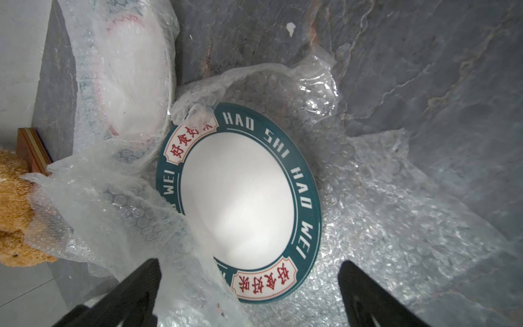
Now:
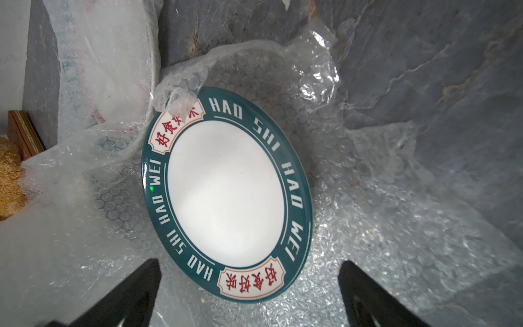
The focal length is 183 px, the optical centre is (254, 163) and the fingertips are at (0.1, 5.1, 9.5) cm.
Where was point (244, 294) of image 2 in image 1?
[258, 295]
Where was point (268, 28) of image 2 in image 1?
[275, 51]
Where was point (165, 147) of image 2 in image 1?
[179, 158]
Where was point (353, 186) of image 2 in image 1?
[356, 186]
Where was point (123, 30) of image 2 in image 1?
[144, 54]
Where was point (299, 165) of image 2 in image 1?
[308, 169]
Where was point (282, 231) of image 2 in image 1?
[292, 231]
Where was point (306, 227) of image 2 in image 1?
[315, 226]
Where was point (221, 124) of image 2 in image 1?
[233, 135]
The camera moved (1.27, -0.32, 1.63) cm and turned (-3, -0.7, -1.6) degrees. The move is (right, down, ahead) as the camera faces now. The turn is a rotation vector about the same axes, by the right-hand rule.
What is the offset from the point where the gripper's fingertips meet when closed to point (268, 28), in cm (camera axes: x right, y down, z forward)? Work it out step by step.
Match in image 1: (275, 51)
Lens distortion: small
With the camera's turn undone = (275, 51) rotated by (3, 0.7, 1.6) degrees = (281, 38)
Disparity in x = 281 - 268 = 13 px
Pixels from centre = 281 - 254 = 27 px
Depth = (focal length * move right - pixels from centre * move ahead) / disparity = (183 * 1.27 - 27 * 1.63) / 13 = (232.41 - 44.01) / 13 = 188.4 / 13 = 14.5 cm
Right of the camera ≈ 1.1 cm
Down from the camera ≈ -10.0 cm
Offset = (right, down, depth) - fingertips = (1.1, -10.0, 14.5) - (0.1, 5.1, 9.5) = (1.0, -15.1, 5.0) cm
Would closing now pinch that exact spot? no
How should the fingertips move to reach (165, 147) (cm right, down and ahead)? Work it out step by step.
Match in image 1: (179, 158)
Lens distortion: small
With the camera's turn undone = (179, 158) rotated by (3, 0.7, 1.6) degrees = (182, 146)
Disparity in x = 182 - 165 = 17 px
Pixels from centre = 182 - 254 = -72 px
Depth = (focal length * move right - pixels from centre * move ahead) / disparity = (183 * 1.27 - (-72) * 1.63) / 17 = (232.41 - (-117.36)) / 17 = 349.77 / 17 = 20.6 cm
Right of the camera = (x - centre x) * depth / focal length = (165 - 254) * 20.6 / 183 = -10.0 cm
Down from the camera = (y - centre y) * depth / focal length = (147 - 163) * 20.6 / 183 = -1.8 cm
Offset = (right, down, depth) - fingertips = (-10.0, -1.8, 20.6) - (0.1, 5.1, 9.5) = (-10.1, -6.9, 11.1) cm
Would closing now pinch that exact spot? no
